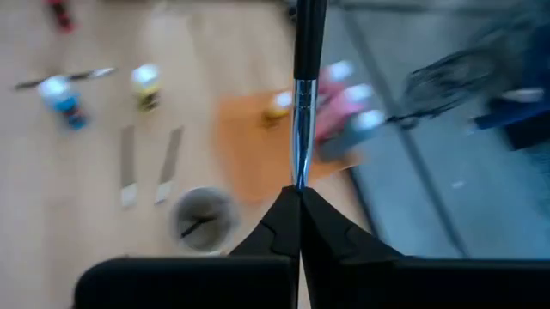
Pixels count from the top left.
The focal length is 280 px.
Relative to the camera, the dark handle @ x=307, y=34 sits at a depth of 8 centimeters.
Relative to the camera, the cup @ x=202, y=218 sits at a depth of 41 centimeters.
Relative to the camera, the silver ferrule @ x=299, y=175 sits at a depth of 10 centimeters.
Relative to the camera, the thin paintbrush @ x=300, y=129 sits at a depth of 9 centimeters.
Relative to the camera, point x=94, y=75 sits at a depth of 49 centimeters.
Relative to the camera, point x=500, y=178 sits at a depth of 216 centimeters.
